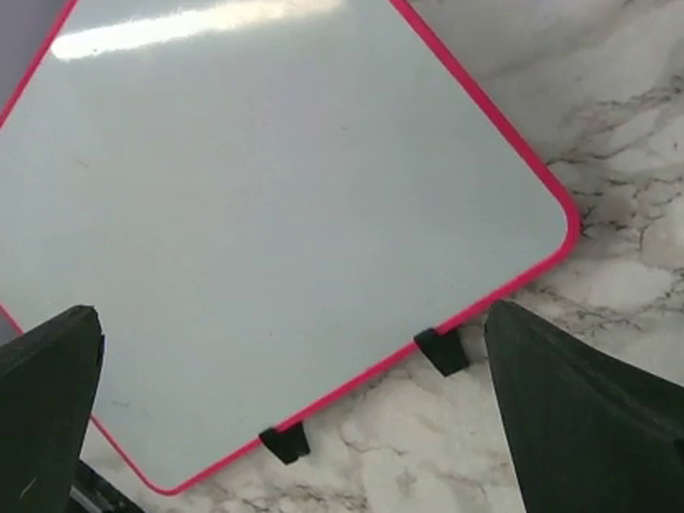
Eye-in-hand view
If you measured straight from pixel (336,160) to pixel (329,229) with a ruler, what would you get? No need to be exact. Spell it out.
four centimetres
From the camera, how far is pixel (279,289)? No need to be exact. Spell it out.
forty-one centimetres
Pixel (92,214) to pixel (214,437), how far? No need to be exact. Spell it out.
nineteen centimetres
For this image, determine the depth of pixel (120,437). No need to be exact. Spell it out.
fifty-four centimetres
please estimate depth for pixel (214,437)
No need to be exact. Spell it out.
forty-nine centimetres
Camera distance of pixel (636,29)? No need to be exact. Spell it out.
thirty-four centimetres
Need depth of pixel (336,160) from the camera. No need to be exact. Spell it out.
thirty-six centimetres
Pixel (329,229) is how far from the camera? No need to be exact. Spell it out.
thirty-eight centimetres
